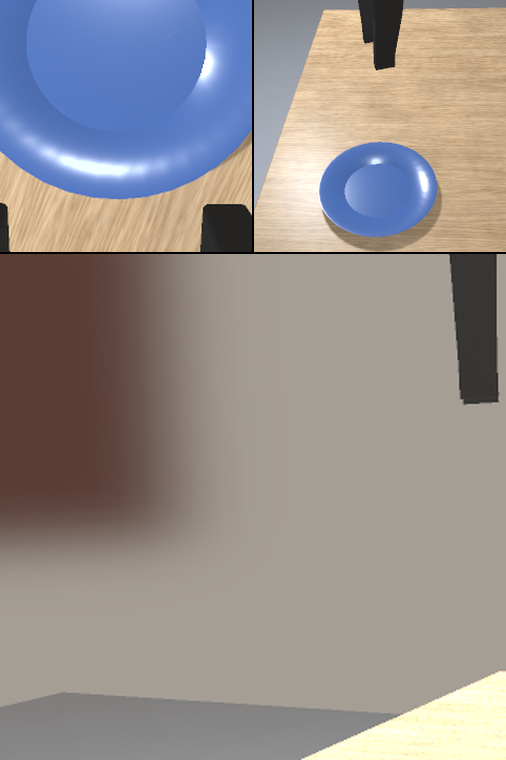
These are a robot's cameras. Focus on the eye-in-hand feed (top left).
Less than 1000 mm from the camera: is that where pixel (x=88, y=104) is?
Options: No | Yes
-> Yes
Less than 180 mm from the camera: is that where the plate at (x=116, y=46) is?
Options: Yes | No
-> No
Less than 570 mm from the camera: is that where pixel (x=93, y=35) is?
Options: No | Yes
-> Yes
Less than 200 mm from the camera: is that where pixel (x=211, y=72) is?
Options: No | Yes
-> No
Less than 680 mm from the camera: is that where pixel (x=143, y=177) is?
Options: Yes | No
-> Yes
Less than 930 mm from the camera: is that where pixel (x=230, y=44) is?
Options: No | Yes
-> Yes
